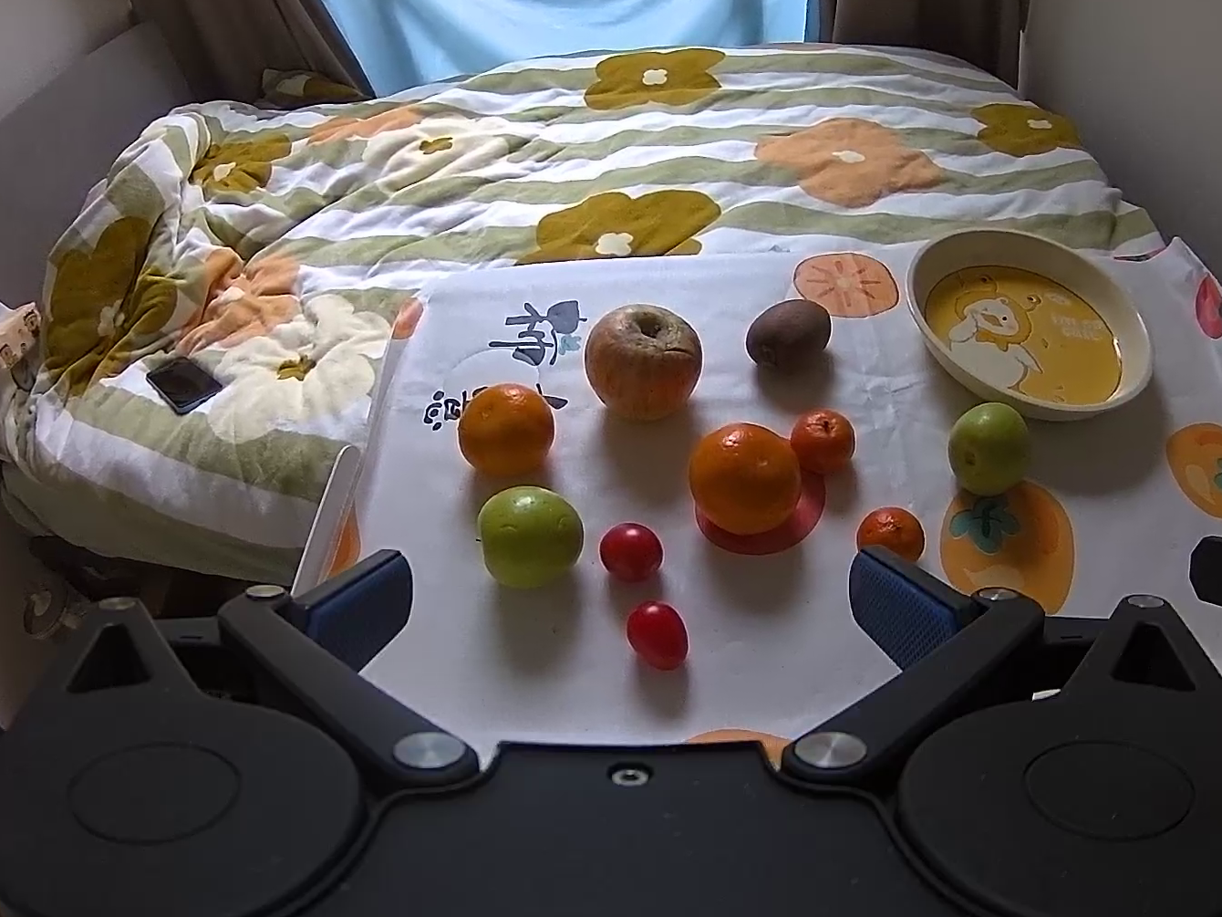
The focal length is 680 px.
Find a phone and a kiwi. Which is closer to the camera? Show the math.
Phone: at (177, 380), depth ≈ 82.6 cm
Kiwi: at (790, 334), depth ≈ 43.9 cm
Compare the depths: 43.9 < 82.6
Closer: kiwi
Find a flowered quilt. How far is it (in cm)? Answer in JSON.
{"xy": [258, 244], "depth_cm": 104.1}
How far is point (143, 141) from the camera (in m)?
0.878
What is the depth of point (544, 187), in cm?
104.8
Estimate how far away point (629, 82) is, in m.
1.264
